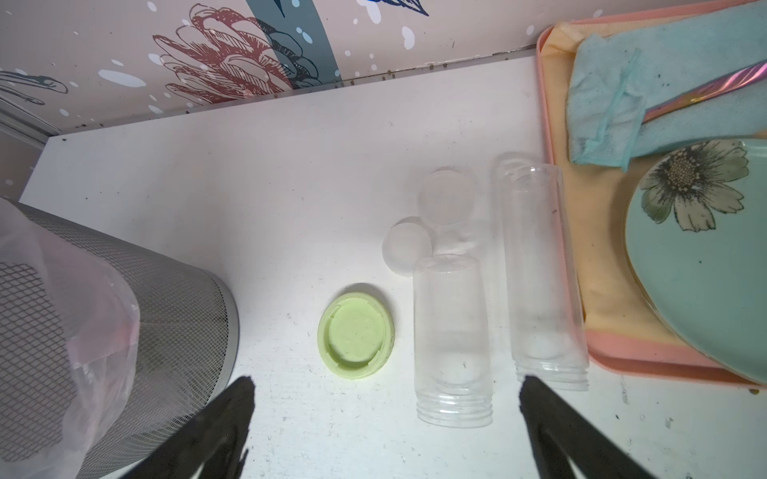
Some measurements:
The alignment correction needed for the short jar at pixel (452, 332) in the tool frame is 67mm right and 113mm down.
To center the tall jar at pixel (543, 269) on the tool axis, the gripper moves 157mm right and 60mm down.
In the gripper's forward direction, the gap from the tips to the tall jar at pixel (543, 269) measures 167mm.
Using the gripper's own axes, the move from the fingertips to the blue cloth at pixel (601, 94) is 237mm right, 86mm up and 270mm forward.
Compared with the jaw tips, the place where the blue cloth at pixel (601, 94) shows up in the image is higher.
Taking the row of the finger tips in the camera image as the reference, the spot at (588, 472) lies below it.
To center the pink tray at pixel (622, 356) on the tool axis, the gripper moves 205mm right and 104mm down.
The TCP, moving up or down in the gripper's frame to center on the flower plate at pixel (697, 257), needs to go 33mm down.
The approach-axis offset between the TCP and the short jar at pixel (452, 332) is 140mm.
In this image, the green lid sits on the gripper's left.
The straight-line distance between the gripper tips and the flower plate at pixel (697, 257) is 311mm.
